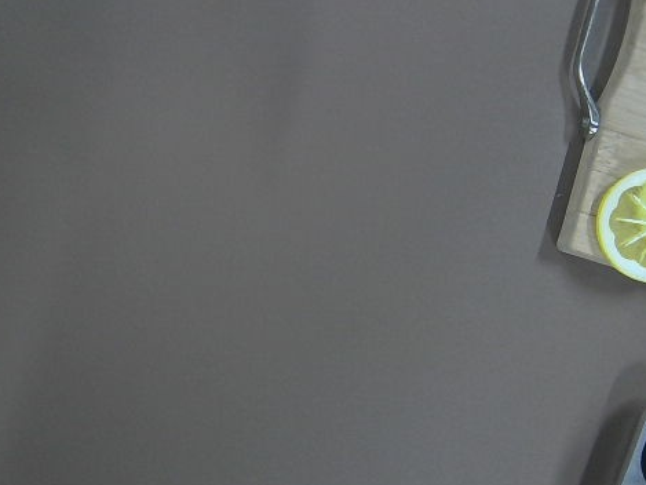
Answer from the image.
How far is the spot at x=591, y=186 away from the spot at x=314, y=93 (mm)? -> 150 millimetres
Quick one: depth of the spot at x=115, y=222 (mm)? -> 329 millimetres
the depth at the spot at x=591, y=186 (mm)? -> 327 millimetres
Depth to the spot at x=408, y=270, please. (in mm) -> 337 millimetres
